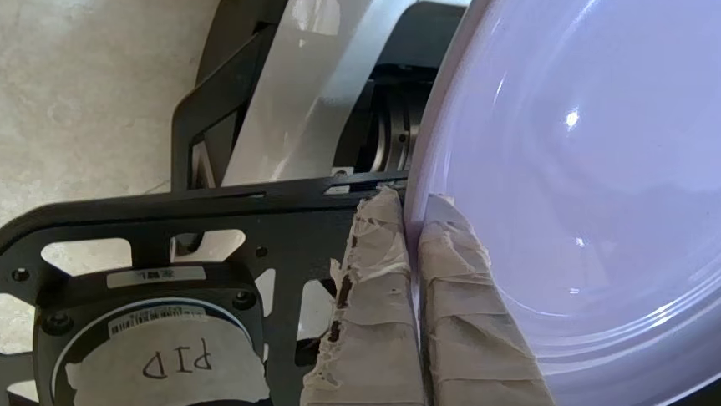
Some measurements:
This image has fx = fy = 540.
### What is the distance between the plate at x=654, y=163 and pixel x=506, y=200, measured point to point? Tell me briefly.
The plate at x=654, y=163 and pixel x=506, y=200 are 56 millimetres apart.

### Which has more distance from the camera: pixel x=19, y=246 or the plate at x=654, y=163? Use a full sentence.
When the plate at x=654, y=163 and pixel x=19, y=246 are compared by camera distance, the farther is pixel x=19, y=246.

### Tell me how far into the scene pixel x=548, y=187 sits, measured from the camera. Tell me briefly.
The picture puts pixel x=548, y=187 at a depth of 167 millimetres.

### Which is farther from the spot the photo was taken from, pixel x=506, y=200 or pixel x=657, y=365? Use a full sentence.
Between pixel x=657, y=365 and pixel x=506, y=200, the one that lies farther from the camera is pixel x=657, y=365.

### Please report the distance between the lens and pixel x=574, y=127. Tell me briefly.
Pixel x=574, y=127 appears at a camera distance of 162 millimetres.

